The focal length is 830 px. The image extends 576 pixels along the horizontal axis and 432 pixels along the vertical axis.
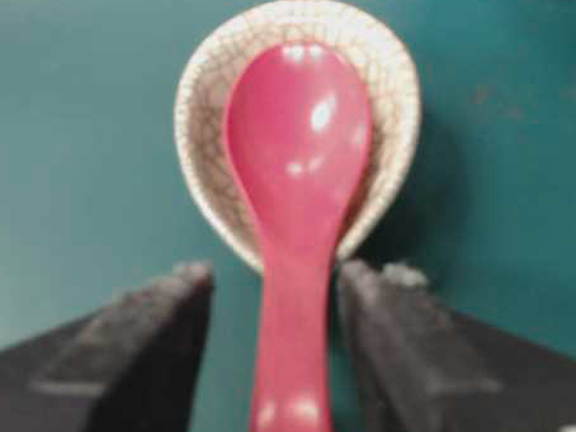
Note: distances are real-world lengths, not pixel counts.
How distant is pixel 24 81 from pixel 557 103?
16.3cm

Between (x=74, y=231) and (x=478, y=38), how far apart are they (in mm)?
136

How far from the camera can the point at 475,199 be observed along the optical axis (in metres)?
0.222

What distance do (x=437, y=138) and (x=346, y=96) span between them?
0.117 feet

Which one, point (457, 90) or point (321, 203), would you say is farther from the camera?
point (457, 90)

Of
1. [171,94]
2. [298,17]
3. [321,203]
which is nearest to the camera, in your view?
[321,203]

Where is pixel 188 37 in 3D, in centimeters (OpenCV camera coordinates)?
(-3.2, -5.8, 27.0)

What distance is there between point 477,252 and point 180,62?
11.3 cm

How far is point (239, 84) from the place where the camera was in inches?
8.63

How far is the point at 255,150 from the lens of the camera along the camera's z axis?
20.9 cm

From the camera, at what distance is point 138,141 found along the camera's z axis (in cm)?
24.5

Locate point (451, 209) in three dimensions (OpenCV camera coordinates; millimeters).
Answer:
(44, -2, 221)

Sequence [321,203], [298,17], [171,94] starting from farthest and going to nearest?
[171,94] → [298,17] → [321,203]

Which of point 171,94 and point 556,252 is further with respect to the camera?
point 171,94

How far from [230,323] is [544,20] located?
141 mm

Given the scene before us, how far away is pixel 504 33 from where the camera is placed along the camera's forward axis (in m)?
0.259

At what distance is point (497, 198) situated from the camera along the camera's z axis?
22.2 centimetres

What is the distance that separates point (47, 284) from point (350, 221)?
83mm

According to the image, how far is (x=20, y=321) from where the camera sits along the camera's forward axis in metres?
0.211

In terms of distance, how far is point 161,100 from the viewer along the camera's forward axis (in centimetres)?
25.4

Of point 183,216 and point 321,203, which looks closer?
point 321,203

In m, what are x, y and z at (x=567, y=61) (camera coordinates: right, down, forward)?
(0.084, -0.046, 0.250)

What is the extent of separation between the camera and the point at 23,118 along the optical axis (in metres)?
0.254
